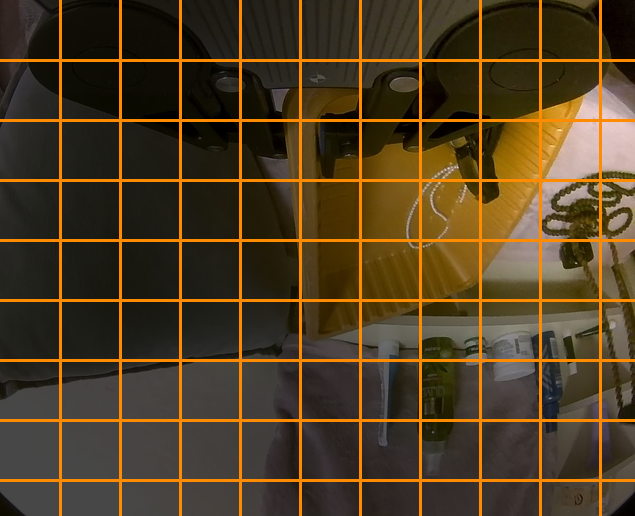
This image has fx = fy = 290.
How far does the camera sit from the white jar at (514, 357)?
Its depth is about 29.9 cm.
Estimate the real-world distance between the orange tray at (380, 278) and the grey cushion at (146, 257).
Looks like 23.1 cm.
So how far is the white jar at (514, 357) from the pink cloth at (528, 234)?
Around 15.7 cm.
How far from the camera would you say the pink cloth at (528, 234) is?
About 30.2 cm from the camera.
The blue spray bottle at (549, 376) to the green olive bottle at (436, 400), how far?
roughly 17.4 cm
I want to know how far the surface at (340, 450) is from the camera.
I'd say 29.6 cm.
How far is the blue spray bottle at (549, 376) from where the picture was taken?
About 28.0 cm.
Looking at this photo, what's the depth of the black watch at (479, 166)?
Somewhere near 17.3 cm.
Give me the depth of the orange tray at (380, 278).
31.6 cm, roughly.
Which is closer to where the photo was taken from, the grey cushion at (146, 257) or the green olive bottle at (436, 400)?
The grey cushion is nearer the lens.
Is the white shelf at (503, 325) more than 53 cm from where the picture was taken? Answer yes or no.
no
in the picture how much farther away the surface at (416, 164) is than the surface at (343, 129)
Roughly 13.6 cm farther from the camera.
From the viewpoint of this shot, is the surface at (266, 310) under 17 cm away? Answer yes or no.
no
